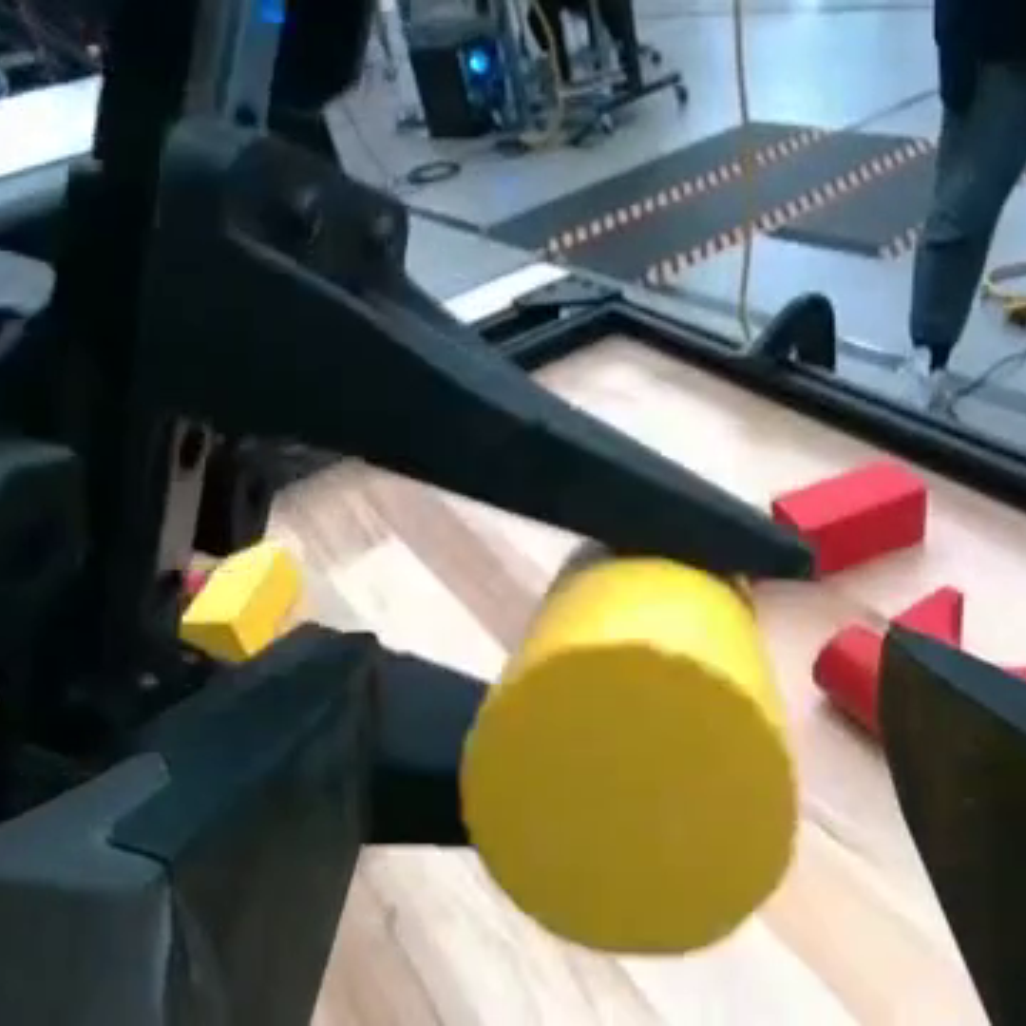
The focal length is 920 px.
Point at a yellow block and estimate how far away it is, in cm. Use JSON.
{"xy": [628, 770], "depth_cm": 7.8}
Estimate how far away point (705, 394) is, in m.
0.57
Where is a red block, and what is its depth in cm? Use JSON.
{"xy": [856, 511], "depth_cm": 40.1}
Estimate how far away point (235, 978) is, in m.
0.07
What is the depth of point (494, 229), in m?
3.91
